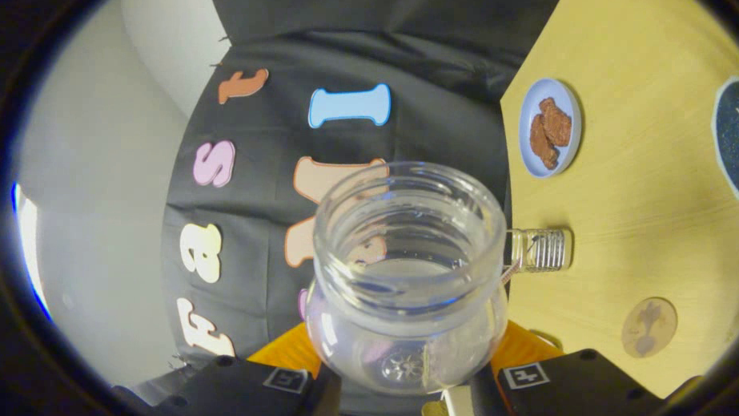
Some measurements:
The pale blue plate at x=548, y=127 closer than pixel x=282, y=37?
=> Yes
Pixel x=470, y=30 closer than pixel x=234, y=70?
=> Yes
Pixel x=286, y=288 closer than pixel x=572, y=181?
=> No
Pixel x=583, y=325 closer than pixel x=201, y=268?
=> Yes
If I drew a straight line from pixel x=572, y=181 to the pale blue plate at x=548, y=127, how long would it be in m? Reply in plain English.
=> Measured point to point, pixel x=572, y=181 and the pale blue plate at x=548, y=127 are 0.133 m apart.
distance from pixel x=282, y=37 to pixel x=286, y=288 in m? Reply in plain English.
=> The segment joining pixel x=282, y=37 and pixel x=286, y=288 has a length of 1.309 m.
